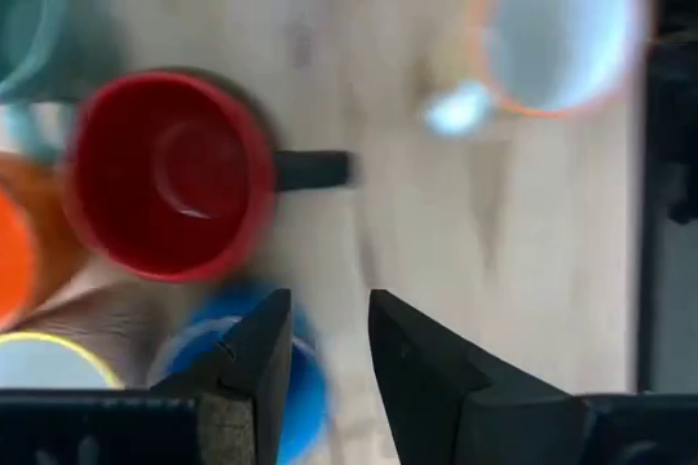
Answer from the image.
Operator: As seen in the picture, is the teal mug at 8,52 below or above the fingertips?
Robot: Above.
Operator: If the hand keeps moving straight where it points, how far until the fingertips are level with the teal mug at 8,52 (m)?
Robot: Roughly 0.184 metres.
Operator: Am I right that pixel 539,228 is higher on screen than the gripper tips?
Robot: Yes.
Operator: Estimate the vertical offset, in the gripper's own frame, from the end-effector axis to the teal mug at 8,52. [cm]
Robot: Up: 7.5 centimetres.
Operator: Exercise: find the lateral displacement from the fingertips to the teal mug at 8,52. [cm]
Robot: Left: 19.1 centimetres.
